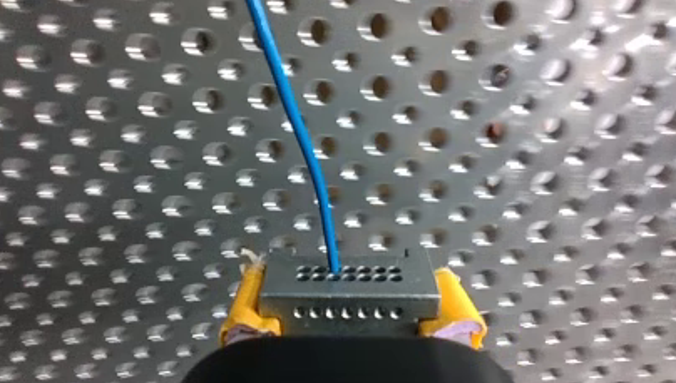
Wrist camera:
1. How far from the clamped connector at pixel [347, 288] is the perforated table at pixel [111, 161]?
Around 118 millimetres
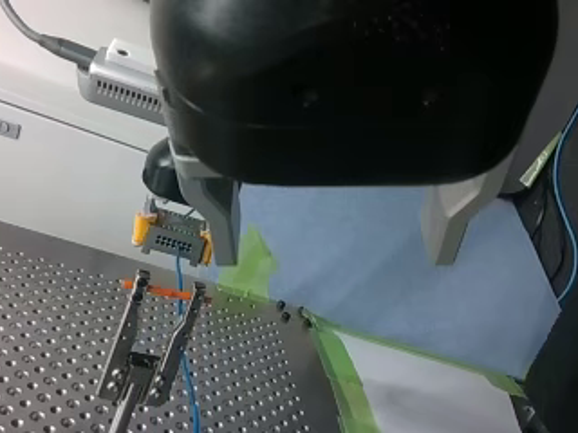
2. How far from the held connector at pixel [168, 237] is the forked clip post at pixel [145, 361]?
Around 179 millimetres
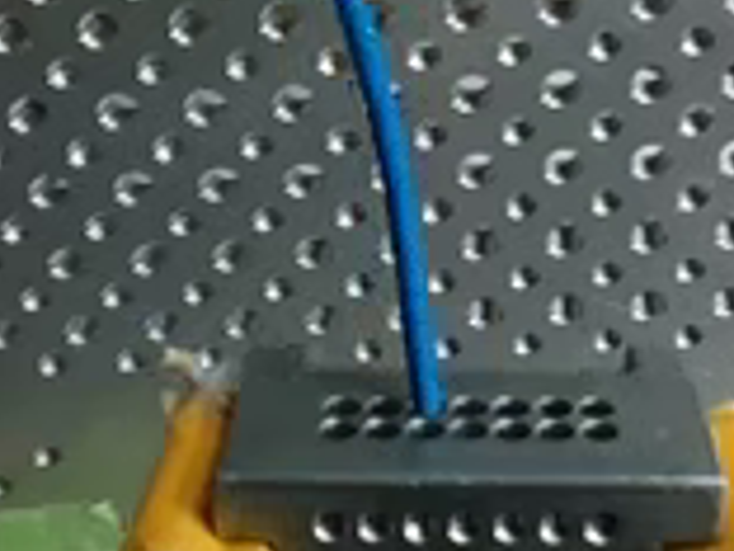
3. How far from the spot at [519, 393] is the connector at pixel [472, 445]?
Around 10 millimetres
